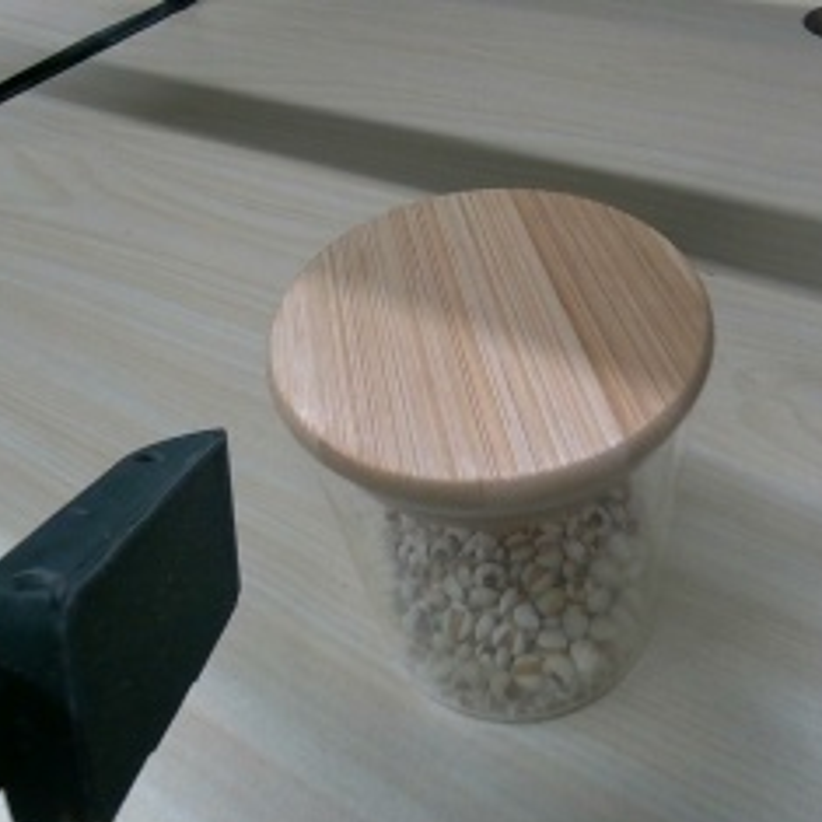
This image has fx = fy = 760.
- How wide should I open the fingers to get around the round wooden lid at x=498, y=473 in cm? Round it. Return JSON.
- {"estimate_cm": 6}
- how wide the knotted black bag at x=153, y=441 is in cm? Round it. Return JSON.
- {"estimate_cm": null}
